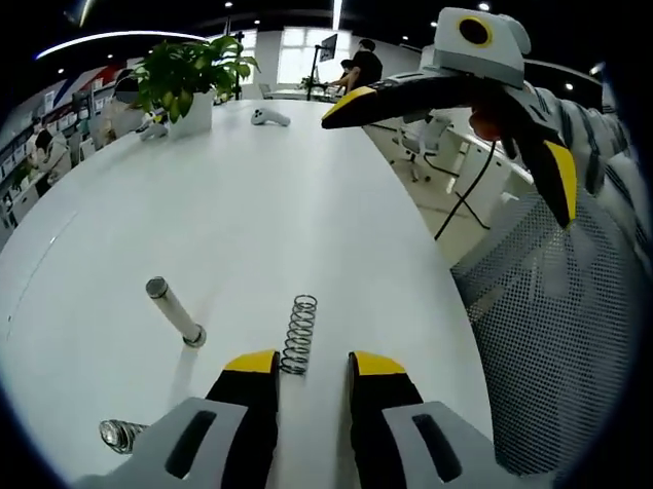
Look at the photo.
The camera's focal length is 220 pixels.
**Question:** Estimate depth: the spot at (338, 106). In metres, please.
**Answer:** 0.129

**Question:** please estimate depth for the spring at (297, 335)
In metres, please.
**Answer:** 0.130

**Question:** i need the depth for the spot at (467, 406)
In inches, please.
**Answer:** 3.8

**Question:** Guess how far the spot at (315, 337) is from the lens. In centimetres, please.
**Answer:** 13.1

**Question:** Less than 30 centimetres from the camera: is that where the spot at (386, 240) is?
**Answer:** Yes.

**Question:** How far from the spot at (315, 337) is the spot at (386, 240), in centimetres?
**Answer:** 12.7

